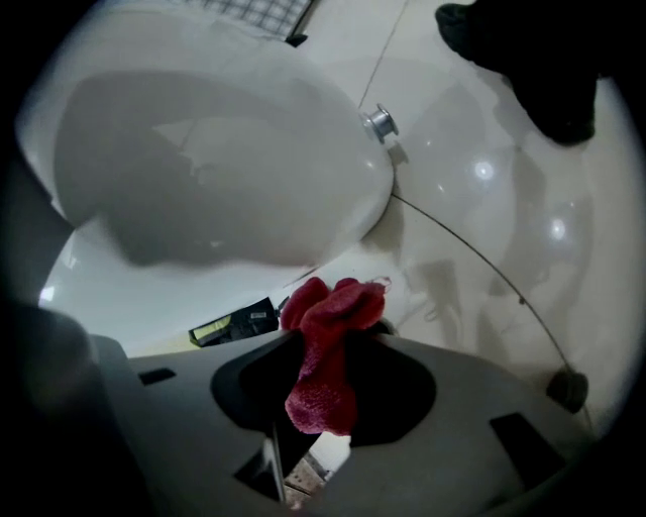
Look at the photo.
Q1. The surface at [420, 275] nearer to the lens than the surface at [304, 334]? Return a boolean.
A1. False

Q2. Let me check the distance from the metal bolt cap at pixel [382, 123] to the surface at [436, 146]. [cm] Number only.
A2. 9.0

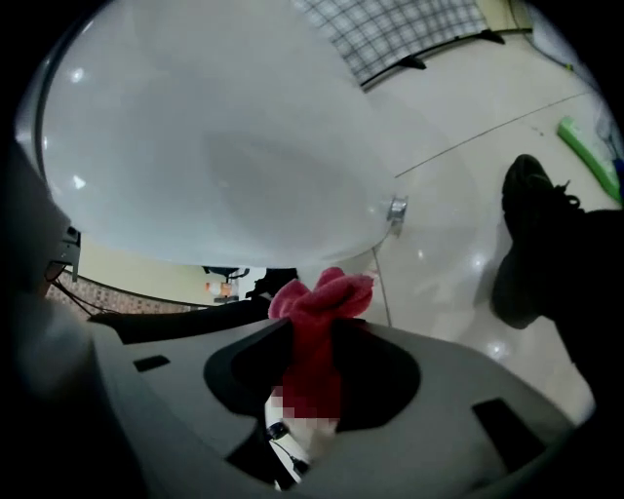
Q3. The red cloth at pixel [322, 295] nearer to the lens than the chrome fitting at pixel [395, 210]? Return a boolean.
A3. True

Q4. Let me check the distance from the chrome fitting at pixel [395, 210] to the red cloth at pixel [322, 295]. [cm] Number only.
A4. 20.5

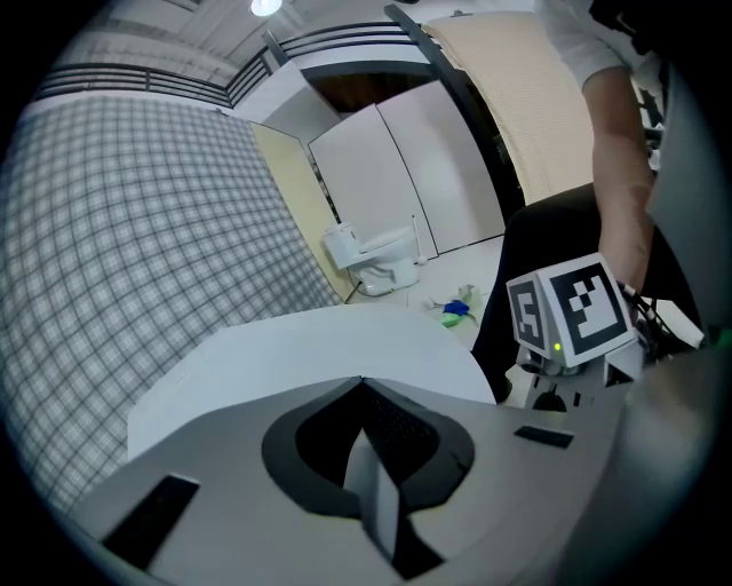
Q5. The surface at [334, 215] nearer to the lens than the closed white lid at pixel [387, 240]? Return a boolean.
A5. False

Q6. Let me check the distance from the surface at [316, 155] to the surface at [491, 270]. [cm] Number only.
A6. 209.5

